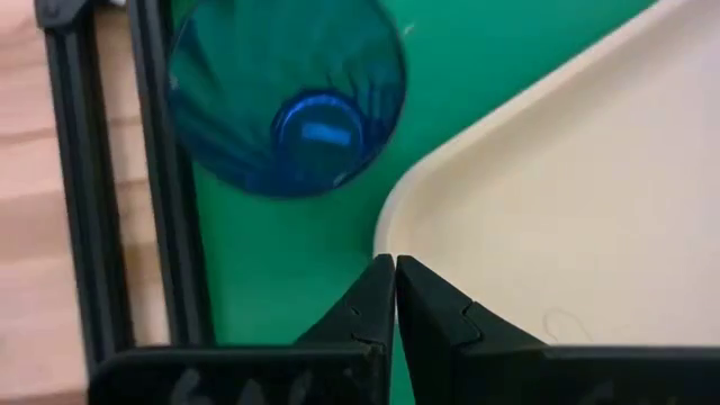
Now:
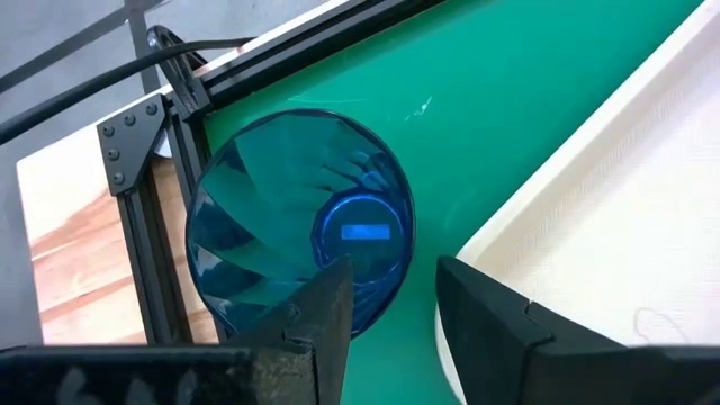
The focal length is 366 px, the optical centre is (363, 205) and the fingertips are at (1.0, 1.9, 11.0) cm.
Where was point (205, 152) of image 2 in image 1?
[165, 17]
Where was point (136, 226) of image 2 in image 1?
[68, 74]
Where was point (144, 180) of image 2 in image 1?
[83, 22]
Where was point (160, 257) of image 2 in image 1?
[92, 116]
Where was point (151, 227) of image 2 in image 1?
[86, 80]
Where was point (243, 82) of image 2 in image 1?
out of view
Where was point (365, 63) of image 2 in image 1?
out of view
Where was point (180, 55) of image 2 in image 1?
out of view
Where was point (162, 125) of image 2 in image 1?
out of view
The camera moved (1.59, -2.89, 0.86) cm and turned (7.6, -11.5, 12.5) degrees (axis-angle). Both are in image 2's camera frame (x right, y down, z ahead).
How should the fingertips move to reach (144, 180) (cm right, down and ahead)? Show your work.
Match in image 1: (83, 22)
Lens distortion: small
Corrected for the turn = (83, 22) rotated by (-7.6, 11.5, -12.5) degrees = (172, 143)
Parallax in y = 143 − 180 = -37 px
Pixels from centre = 143 − 205 = -62 px
Depth = (focal length × move down − pixels from centre × move ahead) ÷ parallax = (366 × (-2.89) − (-62) × 0.86) ÷ (-37) = (-1057.74 − (-53.32)) ÷ (-37) = -1004.42 ÷ (-37) = 27.1 cm
Right of the camera ≈ -16.4 cm
Down from the camera ≈ -1.9 cm
From the fingertips = (right, down, depth) − fingertips = (-16.4, -1.9, 27.1) − (1.0, 1.9, 11.0) = (-17.4, -3.8, 16.1) cm
Would the fingertips close on that exact spot? no
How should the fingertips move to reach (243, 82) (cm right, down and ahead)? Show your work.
Match in image 1: out of view, so can't triangulate
Estimated depth ≈ 26.0 cm
Right of the camera = (x − centre x) × depth ÷ focal length = (243 − 363) × 26.0 ÷ 366 = -8.5 cm
Down from the camera = (y − centre y) × depth ÷ focal length = (82 − 205) × 26.0 ÷ 366 = -8.7 cm
From the fingertips = (right, down, depth) − fingertips = (-8.5, -8.7, 26.0) − (1.0, 1.9, 11.0) = (-9.5, -10.6, 15.0) cm
Would the fingertips close on that exact spot? no
